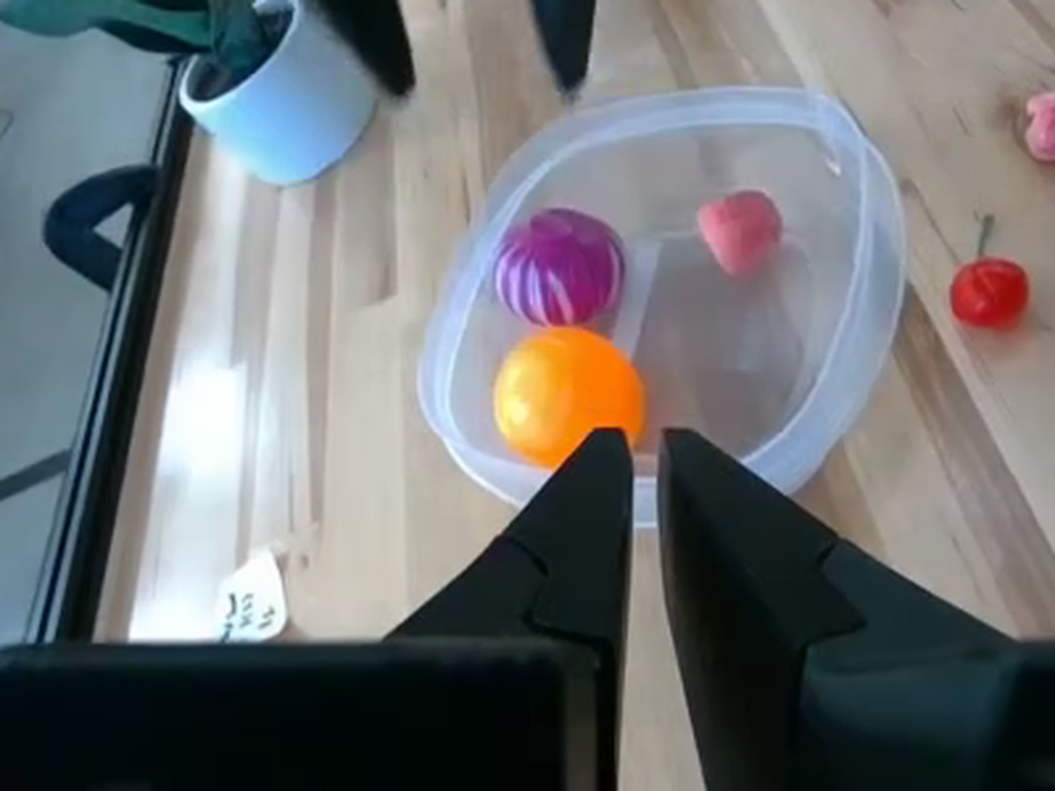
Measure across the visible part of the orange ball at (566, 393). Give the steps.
True size ≈ 5.2 cm
Opposite edges: (497, 414), (636, 373)
Size in the image = √((636 - 497)² + (414 - 373)²) = 145 px
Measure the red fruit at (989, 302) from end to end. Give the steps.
True size ≈ 2.3 cm
Opposite edges: (989, 257), (989, 328)
Size in the image = 328 - 257 = 71 px
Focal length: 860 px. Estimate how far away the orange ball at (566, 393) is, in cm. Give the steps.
Distance = focal length · true size / size in the image = 860 · 5.2 / 145 = 30.8 cm
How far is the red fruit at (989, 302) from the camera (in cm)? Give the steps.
Distance = focal length · true size / size in the image = 860 · 2.3 / 71 = 27.9 cm
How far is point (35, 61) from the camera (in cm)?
389.1
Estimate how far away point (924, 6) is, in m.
0.366
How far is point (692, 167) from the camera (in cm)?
38.0
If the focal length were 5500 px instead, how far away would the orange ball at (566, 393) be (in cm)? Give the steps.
Distance = focal length · true size / size in the image = 5500 · 5.2 / 145 = 197.2 cm
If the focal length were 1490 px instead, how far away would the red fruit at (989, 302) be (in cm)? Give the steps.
Distance = focal length · true size / size in the image = 1490 · 2.3 / 71 = 48.3 cm
